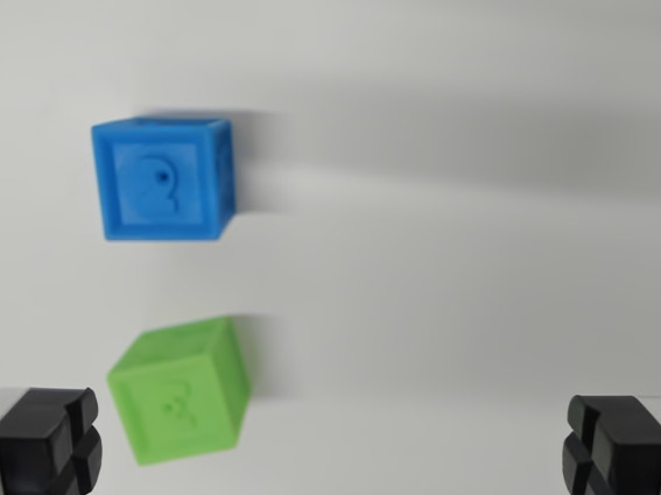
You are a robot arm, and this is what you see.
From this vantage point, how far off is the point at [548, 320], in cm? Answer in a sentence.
The range from the camera to the point at [548, 320] is 34.6 cm.

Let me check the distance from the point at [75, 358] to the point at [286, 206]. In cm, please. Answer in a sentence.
The point at [75, 358] and the point at [286, 206] are 15.8 cm apart.

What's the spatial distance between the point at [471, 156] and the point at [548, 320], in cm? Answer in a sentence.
A straight line from the point at [471, 156] to the point at [548, 320] would be 10.9 cm long.

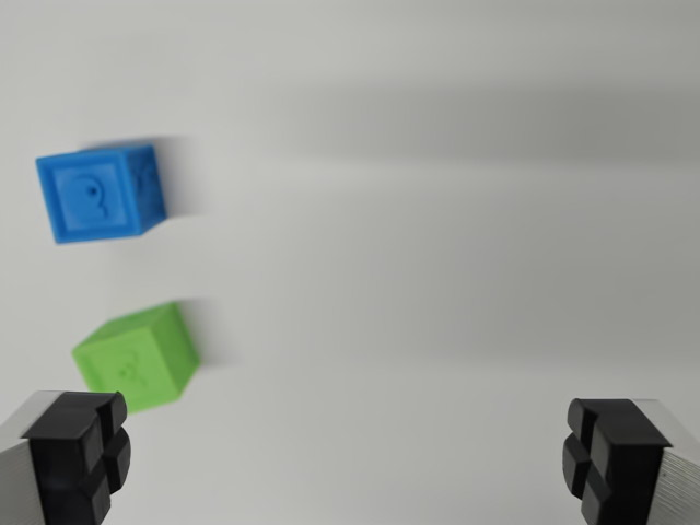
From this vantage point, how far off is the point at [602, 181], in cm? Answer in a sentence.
The range from the camera to the point at [602, 181] is 38.7 cm.

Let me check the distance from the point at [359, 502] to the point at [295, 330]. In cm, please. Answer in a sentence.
The point at [359, 502] and the point at [295, 330] are 15.7 cm apart.

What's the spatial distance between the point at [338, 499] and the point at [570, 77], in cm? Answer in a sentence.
A straight line from the point at [338, 499] to the point at [570, 77] would be 36.3 cm long.

